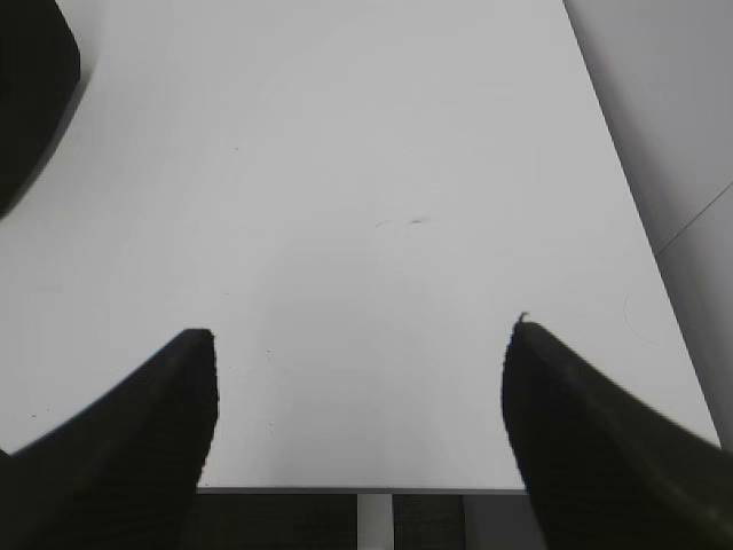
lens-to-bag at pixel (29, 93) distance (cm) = 33.8
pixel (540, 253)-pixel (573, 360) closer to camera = pixel (573, 360)
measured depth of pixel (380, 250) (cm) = 36.4
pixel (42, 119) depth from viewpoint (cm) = 35.3
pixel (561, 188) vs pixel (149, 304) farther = pixel (561, 188)
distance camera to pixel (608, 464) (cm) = 7.7
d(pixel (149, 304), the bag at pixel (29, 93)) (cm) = 14.6
